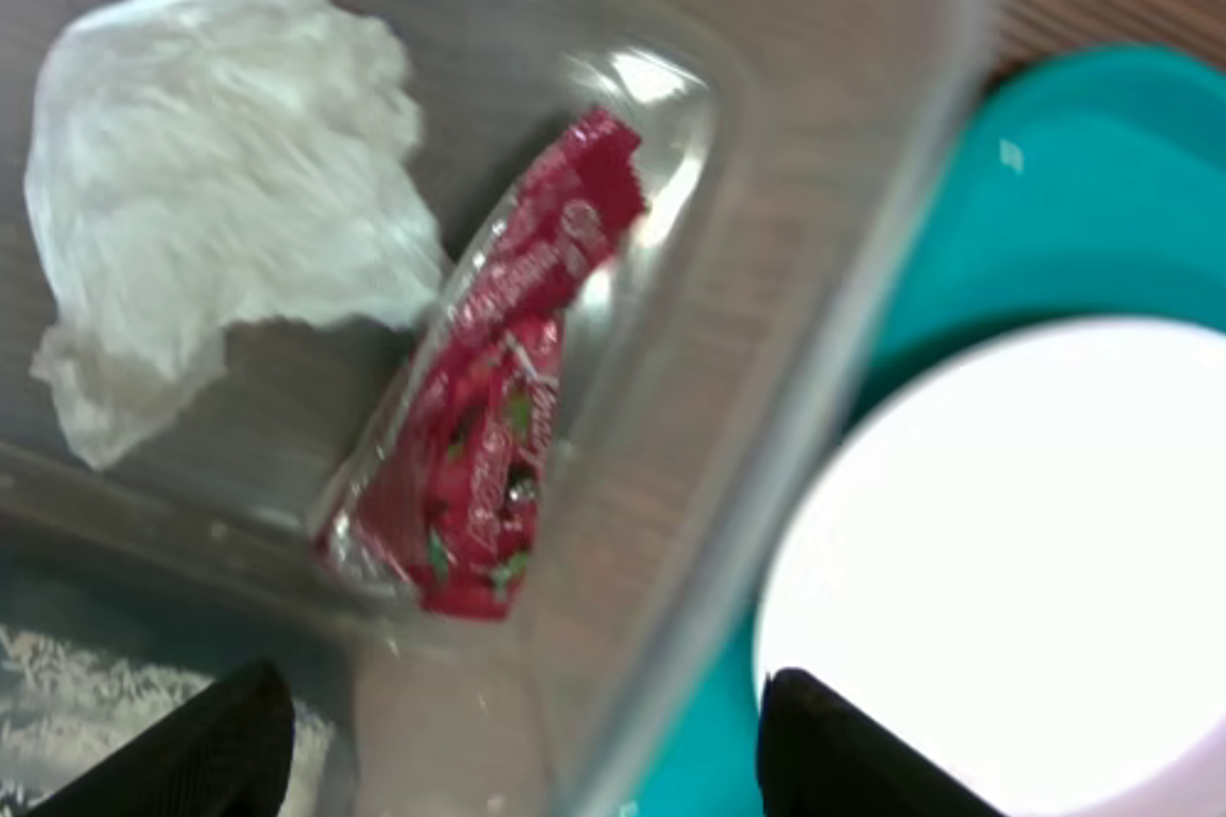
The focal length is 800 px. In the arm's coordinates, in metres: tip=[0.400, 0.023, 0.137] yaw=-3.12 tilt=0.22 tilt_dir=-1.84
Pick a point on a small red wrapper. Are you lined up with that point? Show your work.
Small red wrapper: pixel (424, 518)
Going straight down, the gripper lands at: (496, 433)
Offset right in the image ≈ -0.019 m
Offset up in the image ≈ -0.021 m
Image right, in the arm's axes = (cos(yaw), sin(yaw)) = (cos(-3.12), sin(-3.12)) = (-1.000, -0.022)
Image up, in the arm's axes = (-sin(yaw), cos(yaw)) = (0.022, -1.000)
Move = offset right × image right + offset up × image up = -0.019 × (-1.000, -0.022) + (-0.021) × (0.022, -1.000) = (0.019, 0.021) m
Target = tip + move = (0.400, 0.023) + (0.019, 0.021) = (0.419, 0.044) m
Length of the move = √(0.019² + 0.021²) = 0.028 m
Lined up (within 0.02 m)? 0.028 ≥ 0.02, so no
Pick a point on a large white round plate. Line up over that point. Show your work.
Large white round plate: pixel (1037, 591)
Going straight down, the gripper lands at: (496, 433)
Offset right in the image ≈ 0.172 m
Offset up in the image ≈ -0.056 m
Image right, in the arm's axes = (cos(yaw), sin(yaw)) = (cos(-3.12), sin(-3.12)) = (-1.000, -0.022)
Image up, in the arm's axes = (-sin(yaw), cos(yaw)) = (0.022, -1.000)
Move = offset right × image right + offset up × image up = 0.172 × (-1.000, -0.022) + (-0.056) × (0.022, -1.000) = (-0.173, 0.052) m
Target = tip + move = (0.400, 0.023) + (-0.173, 0.052) = (0.227, 0.075) m
Length of the move = √((-0.173)² + 0.052²) = 0.181 m
Lined up before the move (within 0.02 m)? 0.181 ≥ 0.02, so no
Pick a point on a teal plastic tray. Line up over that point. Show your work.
Teal plastic tray: pixel (1126, 207)
Going straight down, the gripper lands at: (496, 433)
Offset right in the image ≈ 0.178 m
Offset up in the image ≈ 0.062 m
Image right, in the arm's axes = (cos(yaw), sin(yaw)) = (cos(-3.12), sin(-3.12)) = (-1.000, -0.022)
Image up, in the arm's axes = (-sin(yaw), cos(yaw)) = (0.022, -1.000)
Move = offset right × image right + offset up × image up = 0.178 × (-1.000, -0.022) + 0.062 × (0.022, -1.000) = (-0.177, -0.066) m
Target = tip + move = (0.400, 0.023) + (-0.177, -0.066) = (0.223, -0.043) m
Length of the move = √((-0.177)² + (-0.066)²) = 0.189 m
Lined up before the move (within 0.02 m)? 0.189 ≥ 0.02, so no
